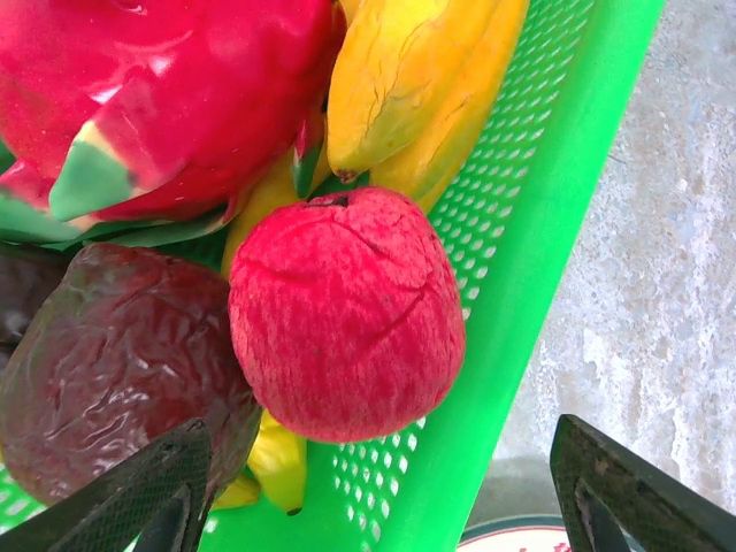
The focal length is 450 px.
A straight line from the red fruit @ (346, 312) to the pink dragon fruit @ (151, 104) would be 74 mm long.
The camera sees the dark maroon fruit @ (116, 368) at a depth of 113 mm.
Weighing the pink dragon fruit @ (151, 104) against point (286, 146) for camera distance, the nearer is the pink dragon fruit @ (151, 104).
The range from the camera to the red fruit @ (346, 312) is 100 mm.
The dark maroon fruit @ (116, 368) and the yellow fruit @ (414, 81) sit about 106 mm from each other.
